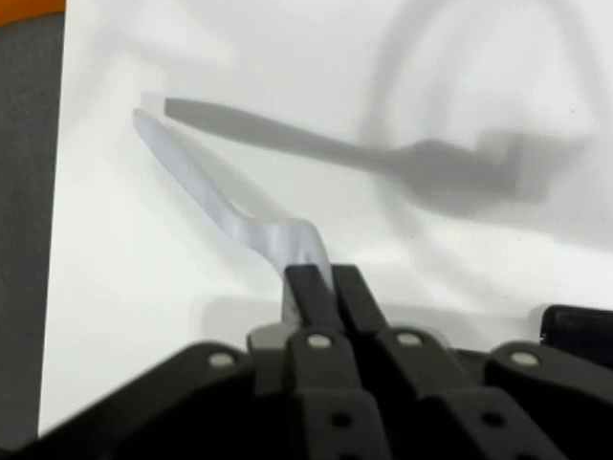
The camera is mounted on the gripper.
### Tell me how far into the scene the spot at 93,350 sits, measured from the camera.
About 35.5 cm.

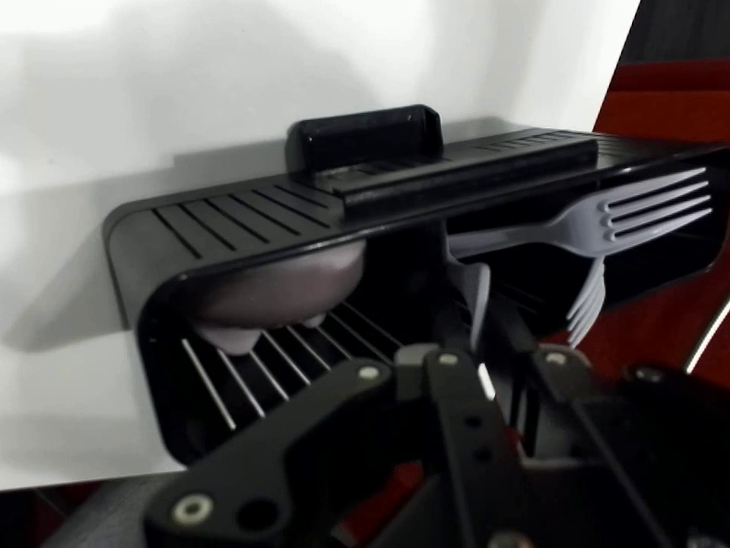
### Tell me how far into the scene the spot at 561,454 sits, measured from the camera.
About 10.8 cm.

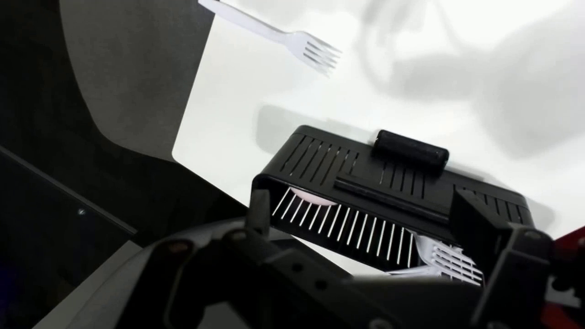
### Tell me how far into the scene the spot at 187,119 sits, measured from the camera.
About 44.9 cm.

